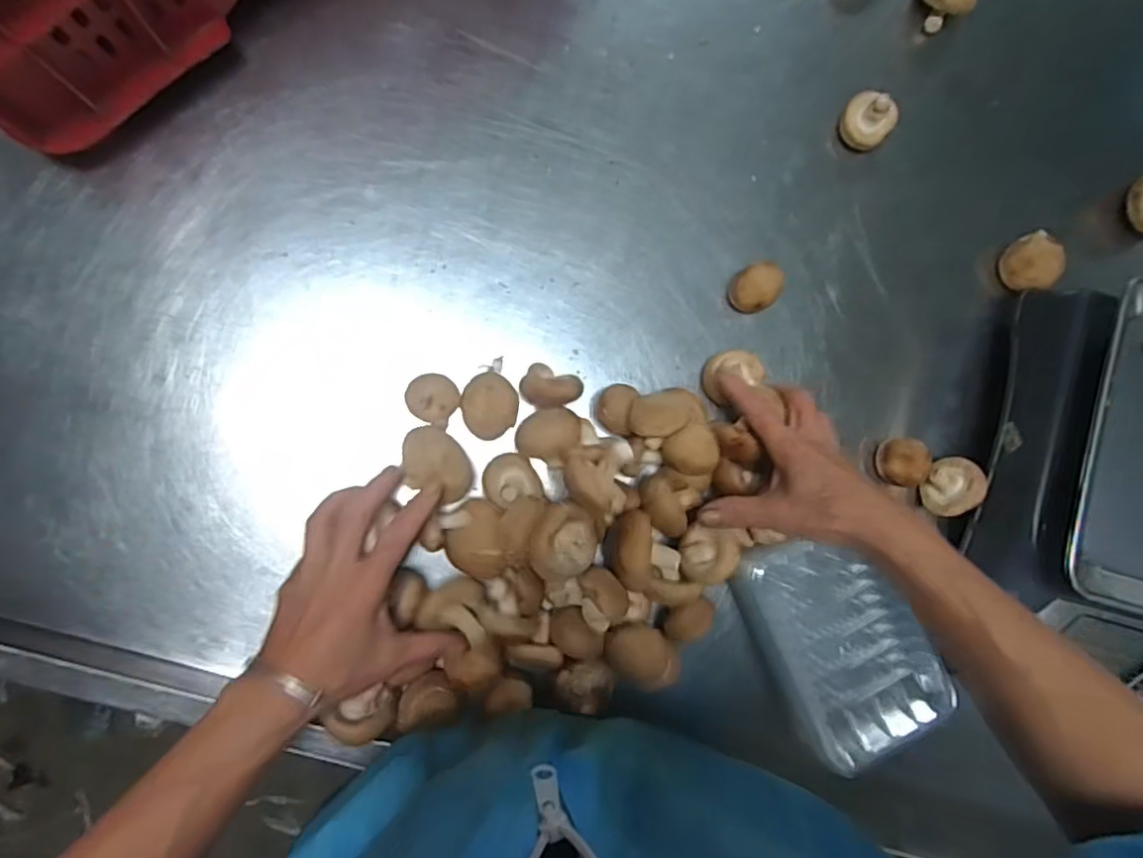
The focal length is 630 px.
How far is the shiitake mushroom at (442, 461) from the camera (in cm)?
45.8
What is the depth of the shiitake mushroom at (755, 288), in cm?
51.2
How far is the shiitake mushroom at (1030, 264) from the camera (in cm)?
55.4
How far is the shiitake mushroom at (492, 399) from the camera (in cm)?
48.8
